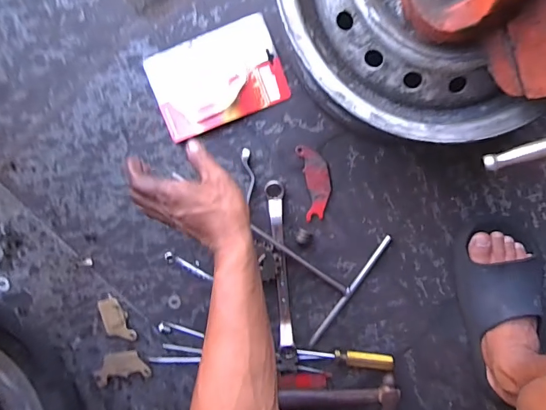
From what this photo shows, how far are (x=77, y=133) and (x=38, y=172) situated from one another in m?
0.078

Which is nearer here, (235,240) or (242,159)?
(235,240)

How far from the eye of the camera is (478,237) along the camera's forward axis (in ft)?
1.775

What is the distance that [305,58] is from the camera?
0.407m

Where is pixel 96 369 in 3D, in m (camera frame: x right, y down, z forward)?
(-0.256, 0.240, 0.615)

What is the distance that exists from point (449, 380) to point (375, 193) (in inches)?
12.15

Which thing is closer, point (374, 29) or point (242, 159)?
point (374, 29)

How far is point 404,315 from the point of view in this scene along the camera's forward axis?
1.913 feet

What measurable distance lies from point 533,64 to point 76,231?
0.583 m

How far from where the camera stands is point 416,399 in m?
0.595

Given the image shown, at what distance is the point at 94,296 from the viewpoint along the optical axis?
0.602 metres

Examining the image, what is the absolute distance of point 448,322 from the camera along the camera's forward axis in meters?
0.579

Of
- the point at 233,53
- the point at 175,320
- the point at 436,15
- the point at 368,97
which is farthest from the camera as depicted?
the point at 175,320

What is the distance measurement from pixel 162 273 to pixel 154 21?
344 mm

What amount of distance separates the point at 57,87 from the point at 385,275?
52.1 centimetres

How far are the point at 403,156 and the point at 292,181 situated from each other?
160 mm

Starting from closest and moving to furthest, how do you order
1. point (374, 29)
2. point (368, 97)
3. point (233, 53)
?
point (374, 29), point (368, 97), point (233, 53)

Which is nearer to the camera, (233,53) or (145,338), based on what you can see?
(233,53)

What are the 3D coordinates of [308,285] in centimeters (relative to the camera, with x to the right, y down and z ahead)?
(5.3, 11.9, 59.0)

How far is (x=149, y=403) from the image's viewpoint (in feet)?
2.039

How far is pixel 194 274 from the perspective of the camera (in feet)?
1.937

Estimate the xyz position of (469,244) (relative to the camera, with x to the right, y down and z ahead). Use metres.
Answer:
(0.275, 0.056, 0.544)

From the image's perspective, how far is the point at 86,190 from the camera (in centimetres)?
58.7
